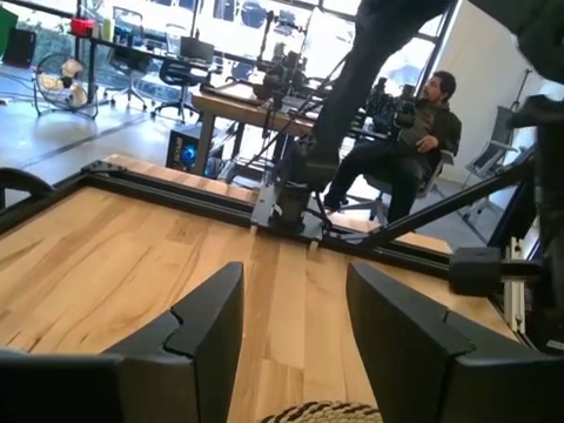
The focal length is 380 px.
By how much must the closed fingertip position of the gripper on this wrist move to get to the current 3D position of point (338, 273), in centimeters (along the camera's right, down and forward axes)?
(8.7, 8.0, 51.2)

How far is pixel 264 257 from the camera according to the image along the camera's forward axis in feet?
1.995

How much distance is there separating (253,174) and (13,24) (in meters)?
3.730

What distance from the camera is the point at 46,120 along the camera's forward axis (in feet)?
12.099

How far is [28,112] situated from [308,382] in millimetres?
4437

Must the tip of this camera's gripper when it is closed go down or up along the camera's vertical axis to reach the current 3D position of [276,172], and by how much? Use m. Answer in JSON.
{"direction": "up", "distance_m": 0.087}

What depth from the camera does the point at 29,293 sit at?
1.317 feet

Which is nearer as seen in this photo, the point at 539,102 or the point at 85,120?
the point at 539,102

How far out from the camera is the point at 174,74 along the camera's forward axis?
4315 mm

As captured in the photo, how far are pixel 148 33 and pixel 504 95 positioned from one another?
3.842 meters

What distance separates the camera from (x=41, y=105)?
159.29 inches

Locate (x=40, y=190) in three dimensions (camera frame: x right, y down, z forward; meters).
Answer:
(-0.369, -0.031, 0.561)

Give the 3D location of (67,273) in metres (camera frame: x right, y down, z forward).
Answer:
(-0.261, 0.075, 0.448)

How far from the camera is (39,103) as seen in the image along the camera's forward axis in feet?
13.287

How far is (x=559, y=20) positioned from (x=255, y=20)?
4125 millimetres

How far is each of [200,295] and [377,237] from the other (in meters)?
0.632

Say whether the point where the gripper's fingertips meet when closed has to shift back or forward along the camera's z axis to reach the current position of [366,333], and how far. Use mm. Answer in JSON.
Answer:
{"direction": "back", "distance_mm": 17}

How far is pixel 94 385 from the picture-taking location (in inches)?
1.36

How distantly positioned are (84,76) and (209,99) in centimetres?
312.1

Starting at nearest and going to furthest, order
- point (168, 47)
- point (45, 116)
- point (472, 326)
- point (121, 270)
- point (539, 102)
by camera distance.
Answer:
point (472, 326) < point (539, 102) < point (121, 270) < point (45, 116) < point (168, 47)

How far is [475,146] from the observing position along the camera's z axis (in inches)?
165.27

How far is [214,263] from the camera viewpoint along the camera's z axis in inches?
21.74

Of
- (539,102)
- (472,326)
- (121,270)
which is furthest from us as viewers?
(121,270)

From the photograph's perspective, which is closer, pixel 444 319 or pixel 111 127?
pixel 444 319

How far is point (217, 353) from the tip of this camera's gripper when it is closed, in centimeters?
4.2

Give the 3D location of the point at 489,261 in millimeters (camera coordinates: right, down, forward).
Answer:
(174, 42, 327)

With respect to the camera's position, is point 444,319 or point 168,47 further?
point 168,47
